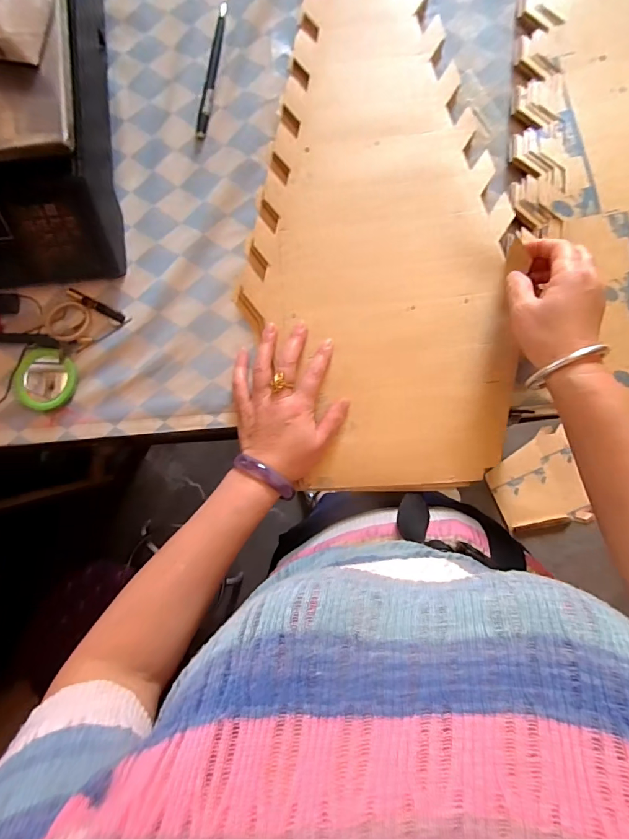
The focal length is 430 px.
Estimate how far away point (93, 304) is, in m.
0.457
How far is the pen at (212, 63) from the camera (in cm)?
46.5
